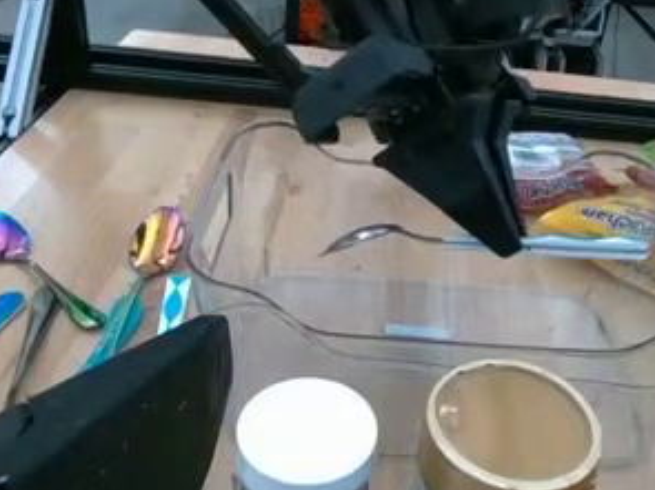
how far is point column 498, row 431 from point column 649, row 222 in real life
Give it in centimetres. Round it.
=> Roughly 31 centimetres.
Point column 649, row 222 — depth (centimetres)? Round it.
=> Roughly 47 centimetres.
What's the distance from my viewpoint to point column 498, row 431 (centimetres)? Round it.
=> Roughly 22 centimetres.
